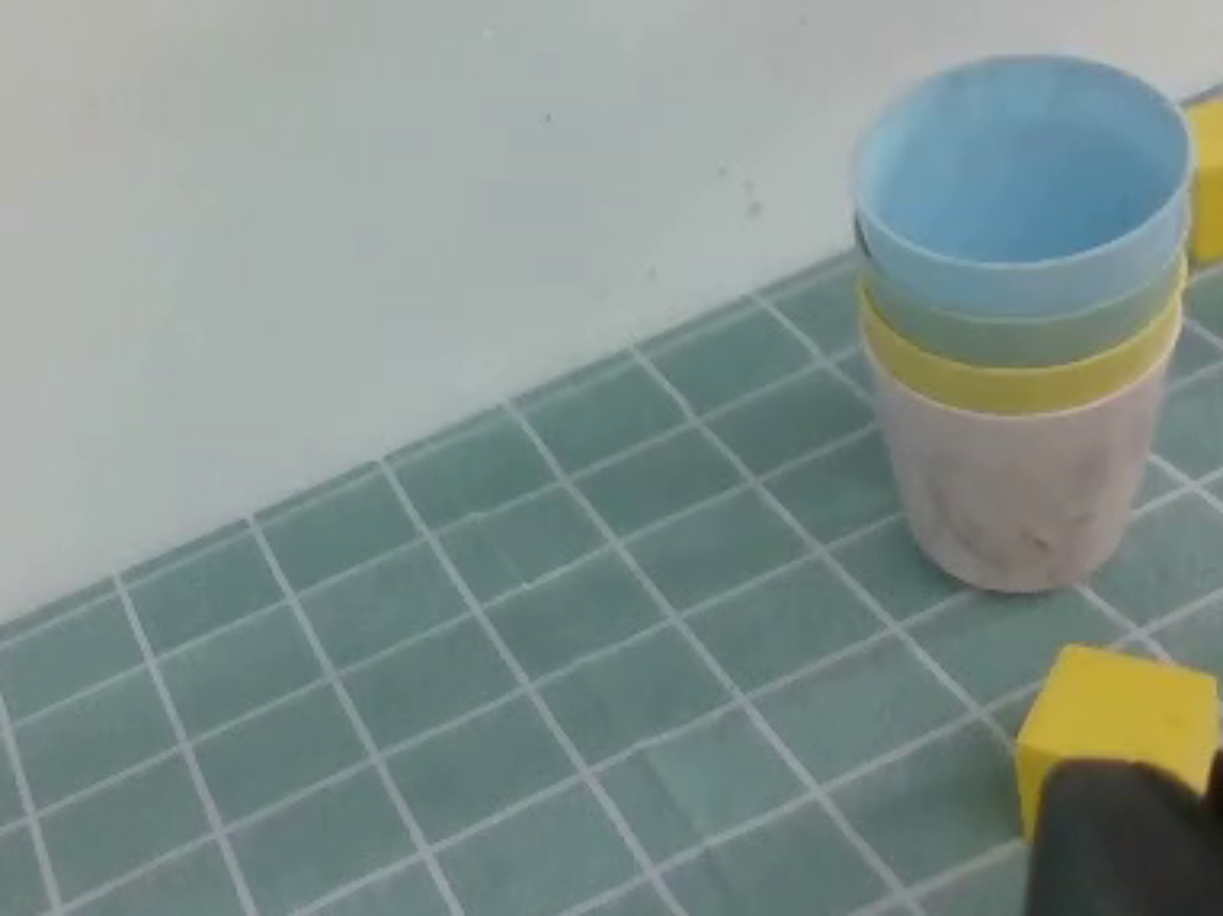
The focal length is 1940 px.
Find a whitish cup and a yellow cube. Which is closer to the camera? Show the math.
Whitish cup: at (1019, 504), depth ≈ 51.7 cm
Yellow cube: at (1106, 706), depth ≈ 45.8 cm
Compare the depths: 45.8 < 51.7
Closer to the camera: yellow cube
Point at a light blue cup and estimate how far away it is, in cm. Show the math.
Location: (1026, 177)
Endpoints: (859, 185), (1186, 185)
Size in pixels = 1186 − 859 = 327 px
Actual size ≈ 7.7 cm
Distance from the camera = focal length × actual size / size in pixels = 1940 × 7.7 / 327 = 45.7 cm
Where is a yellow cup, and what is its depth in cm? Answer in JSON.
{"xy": [1003, 392], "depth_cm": 48.7}
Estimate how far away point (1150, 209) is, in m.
0.481
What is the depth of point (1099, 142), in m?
0.486
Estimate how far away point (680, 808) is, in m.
0.515
